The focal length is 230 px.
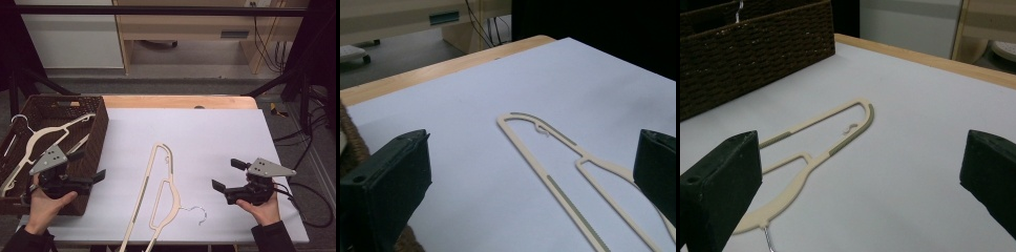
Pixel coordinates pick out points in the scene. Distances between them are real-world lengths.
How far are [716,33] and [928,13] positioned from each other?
4.434 ft

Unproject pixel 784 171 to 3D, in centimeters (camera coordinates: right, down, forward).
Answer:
(-7.8, 5.6, 27.7)

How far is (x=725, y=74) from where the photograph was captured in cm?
39.1

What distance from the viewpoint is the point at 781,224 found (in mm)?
224

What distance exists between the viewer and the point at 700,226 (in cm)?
6.0

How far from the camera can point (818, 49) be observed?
1.665 ft

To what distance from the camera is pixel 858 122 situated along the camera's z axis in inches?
13.40

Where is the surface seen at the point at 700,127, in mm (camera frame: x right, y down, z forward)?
(-240, 3, 362)

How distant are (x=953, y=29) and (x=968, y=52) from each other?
26.6 cm

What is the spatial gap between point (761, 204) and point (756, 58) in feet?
0.930

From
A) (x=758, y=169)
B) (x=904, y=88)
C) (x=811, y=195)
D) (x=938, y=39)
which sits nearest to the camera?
(x=758, y=169)

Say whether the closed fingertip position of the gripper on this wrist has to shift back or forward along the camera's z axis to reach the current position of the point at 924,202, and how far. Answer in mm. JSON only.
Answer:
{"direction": "forward", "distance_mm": 119}

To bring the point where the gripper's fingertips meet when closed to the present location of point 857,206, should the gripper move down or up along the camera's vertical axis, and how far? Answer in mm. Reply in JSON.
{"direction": "down", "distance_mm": 76}

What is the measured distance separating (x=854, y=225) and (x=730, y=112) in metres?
0.298

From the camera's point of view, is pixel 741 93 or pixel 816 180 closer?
pixel 816 180

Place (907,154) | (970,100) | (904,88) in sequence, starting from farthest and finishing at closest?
(904,88) → (970,100) → (907,154)

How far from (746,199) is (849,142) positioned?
0.230m

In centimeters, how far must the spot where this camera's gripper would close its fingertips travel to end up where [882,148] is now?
18.7

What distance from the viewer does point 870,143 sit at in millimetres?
304

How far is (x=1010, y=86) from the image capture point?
0.412m

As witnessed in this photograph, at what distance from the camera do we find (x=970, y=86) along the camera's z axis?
0.390 m

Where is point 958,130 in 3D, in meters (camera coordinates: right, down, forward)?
(0.147, 0.006, 0.308)

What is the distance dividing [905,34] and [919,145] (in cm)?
144.2

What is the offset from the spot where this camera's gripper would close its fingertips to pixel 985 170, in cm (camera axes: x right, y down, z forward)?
(4.5, 1.0, -2.8)

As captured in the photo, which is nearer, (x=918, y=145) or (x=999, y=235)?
(x=999, y=235)

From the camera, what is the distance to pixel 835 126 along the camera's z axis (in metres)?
0.338
